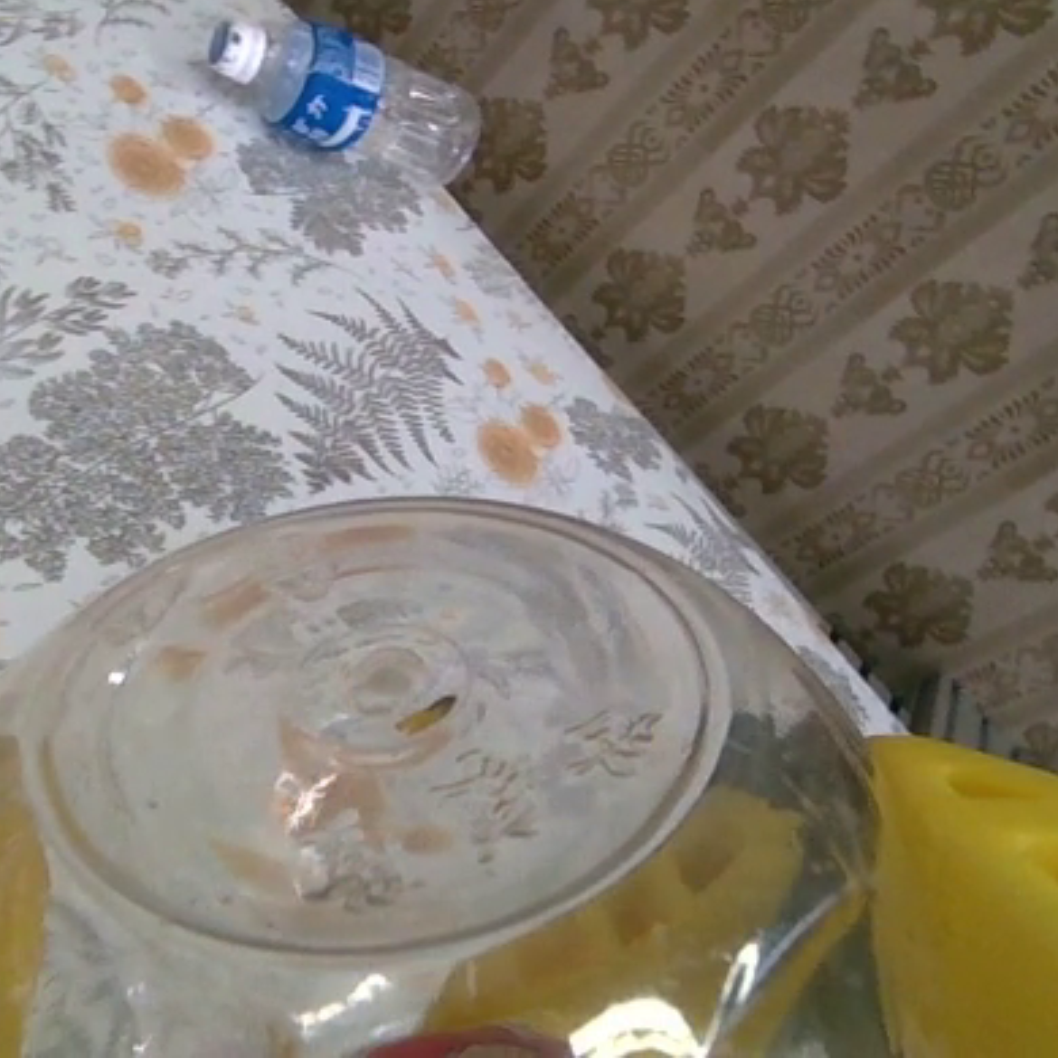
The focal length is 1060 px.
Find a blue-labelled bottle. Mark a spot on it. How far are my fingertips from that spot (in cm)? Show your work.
Where the fingertips would meet: at (441, 795), depth ~ 9.4 cm
Blue-labelled bottle: at (324, 82), depth ~ 57.6 cm
Forward = object depth - fingertip depth = 57.6 - 9.4 = 48.2 cm
Right of the fingertips ~ -5.5 cm
Down from the fingertips ~ -21.2 cm
Distance = sqrt(forward**2 + right**2 + down**2) = sqrt(48.2**2 + (-5.5)**2 + (-21.2)**2) = 52.9 cm
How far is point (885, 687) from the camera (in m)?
0.719
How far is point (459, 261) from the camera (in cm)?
65.0
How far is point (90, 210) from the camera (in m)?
0.488
